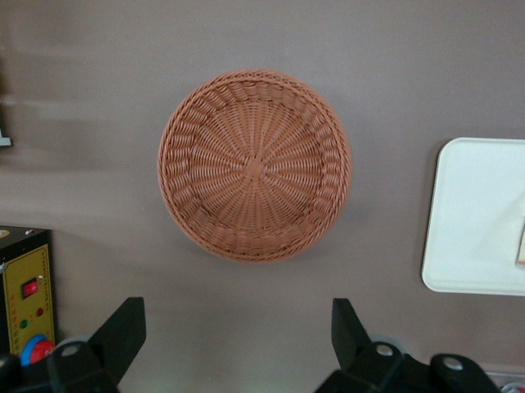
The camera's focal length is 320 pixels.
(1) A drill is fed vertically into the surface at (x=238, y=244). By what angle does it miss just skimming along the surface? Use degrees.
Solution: 39
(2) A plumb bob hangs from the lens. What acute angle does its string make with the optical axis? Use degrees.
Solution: 11
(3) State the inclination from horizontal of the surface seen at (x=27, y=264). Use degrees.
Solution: 89
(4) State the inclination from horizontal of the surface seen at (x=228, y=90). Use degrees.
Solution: 61
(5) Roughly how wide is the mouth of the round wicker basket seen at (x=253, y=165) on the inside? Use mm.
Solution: 273
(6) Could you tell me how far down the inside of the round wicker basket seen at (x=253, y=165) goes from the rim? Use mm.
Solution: 49
